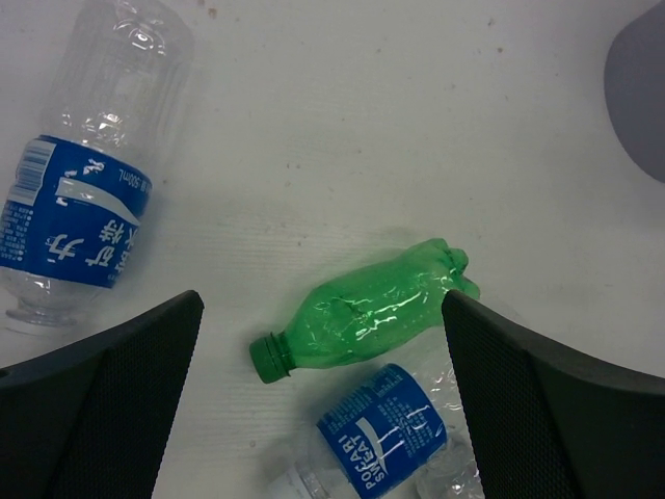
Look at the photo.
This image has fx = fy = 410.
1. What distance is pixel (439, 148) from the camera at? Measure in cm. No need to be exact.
35 centimetres
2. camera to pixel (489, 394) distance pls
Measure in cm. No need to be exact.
10 centimetres
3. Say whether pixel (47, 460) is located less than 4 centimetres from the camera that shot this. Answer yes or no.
no
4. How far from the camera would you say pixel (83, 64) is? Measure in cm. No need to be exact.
23 centimetres
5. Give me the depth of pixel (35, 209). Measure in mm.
197 millimetres
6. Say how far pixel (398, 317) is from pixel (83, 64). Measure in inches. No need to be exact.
10 inches
